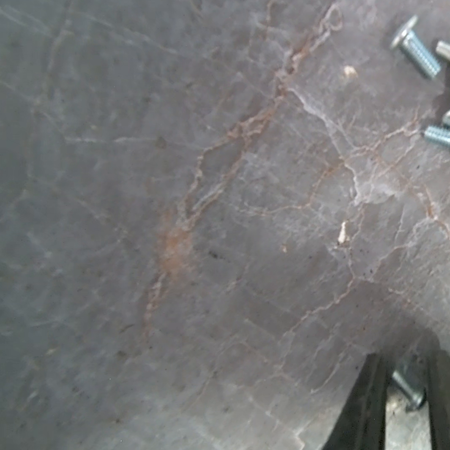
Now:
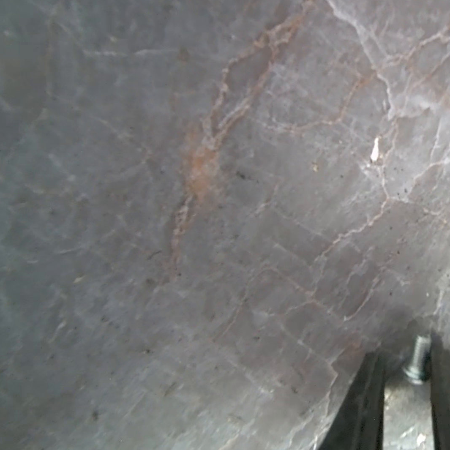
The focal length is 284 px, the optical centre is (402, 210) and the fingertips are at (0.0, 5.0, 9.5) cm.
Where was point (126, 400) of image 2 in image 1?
out of view
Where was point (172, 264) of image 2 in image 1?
[144, 337]
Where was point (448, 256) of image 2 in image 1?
[412, 333]
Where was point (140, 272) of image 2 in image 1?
[112, 344]
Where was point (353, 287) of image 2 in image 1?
[320, 361]
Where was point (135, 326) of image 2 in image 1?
[105, 396]
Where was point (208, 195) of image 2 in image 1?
[181, 273]
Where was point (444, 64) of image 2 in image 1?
[407, 155]
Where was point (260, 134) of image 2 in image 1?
[233, 217]
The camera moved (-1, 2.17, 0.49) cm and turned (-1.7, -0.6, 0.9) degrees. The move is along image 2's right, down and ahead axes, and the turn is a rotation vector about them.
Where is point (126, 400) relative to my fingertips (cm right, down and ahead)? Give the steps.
Match in image 1: out of view, so can't triangulate
Estimated depth ≈ 9.7 cm
Right of the camera ≈ -9.5 cm
Down from the camera ≈ 6.2 cm
Offset = (right, down, depth) − fingertips = (-9.5, 6.2, 9.7) − (0.0, 5.0, 9.5) = (-9.5, 1.2, 0.2) cm
Would closing now pinch that exact spot? no
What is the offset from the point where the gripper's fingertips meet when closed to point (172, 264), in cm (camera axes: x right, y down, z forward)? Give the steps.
Match in image 1: (144, 337)
Lens distortion: small
Corrected for the turn = (144, 337) rotated by (1.7, 0.6, -0.9) degrees = (155, 330)
Disparity in y = 330 − 264 = 66 px
Pixels from centre = 330 − 210 = 120 px
Depth = (focal length × move down − pixels from centre × move ahead) ÷ disparity = (284 × 2.17 − 120 × 0.49) ÷ 66 = (616.28 − 58.8) ÷ 66 = 557.48 ÷ 66 = 8.4 cm
Right of the camera = (x − centre x) × depth ÷ focal length = (172 − 402) × 8.4 ÷ 284 = -6.8 cm
Down from the camera = (y − centre y) × depth ÷ focal length = (264 − 210) × 8.4 ÷ 284 = 1.6 cm
Offset = (right, down, depth) − fingertips = (-6.8, 1.6, 8.4) − (0.0, 5.0, 9.5) = (-6.8, -3.4, -1.1) cm
Would closing now pinch that exact spot? no
